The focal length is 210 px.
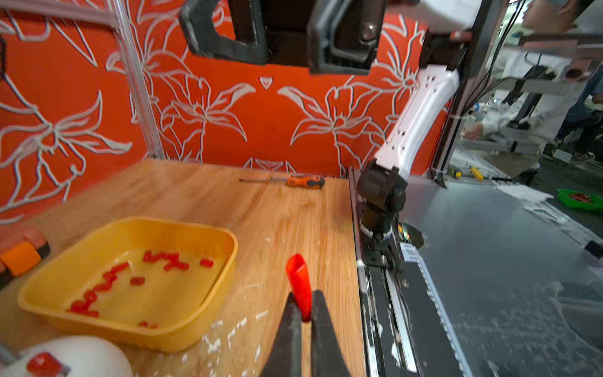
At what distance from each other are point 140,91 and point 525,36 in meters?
1.063

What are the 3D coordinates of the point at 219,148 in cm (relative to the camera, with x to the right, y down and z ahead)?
(-32.2, -11.9, 79.2)

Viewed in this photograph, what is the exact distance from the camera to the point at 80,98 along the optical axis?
1.866 feet

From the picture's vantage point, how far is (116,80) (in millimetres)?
659

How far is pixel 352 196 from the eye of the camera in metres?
0.608

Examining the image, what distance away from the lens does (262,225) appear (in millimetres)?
480

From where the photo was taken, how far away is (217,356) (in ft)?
0.869

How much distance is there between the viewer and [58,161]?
53.1 centimetres

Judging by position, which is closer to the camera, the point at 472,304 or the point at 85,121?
the point at 472,304

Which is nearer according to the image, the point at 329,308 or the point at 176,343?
the point at 176,343

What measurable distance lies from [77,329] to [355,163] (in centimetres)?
72.0

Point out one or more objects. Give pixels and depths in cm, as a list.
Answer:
- screwdriver [293, 181]: 62.6 cm
- yellow tray [130, 228]: 37.8 cm

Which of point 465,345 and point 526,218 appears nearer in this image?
point 465,345

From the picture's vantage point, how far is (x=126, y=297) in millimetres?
321

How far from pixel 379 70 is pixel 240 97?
0.445 meters

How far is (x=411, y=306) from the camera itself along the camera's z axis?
0.335 m

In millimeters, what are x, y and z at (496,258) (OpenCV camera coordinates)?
(388, 145, 428)

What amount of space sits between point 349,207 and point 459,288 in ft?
0.877
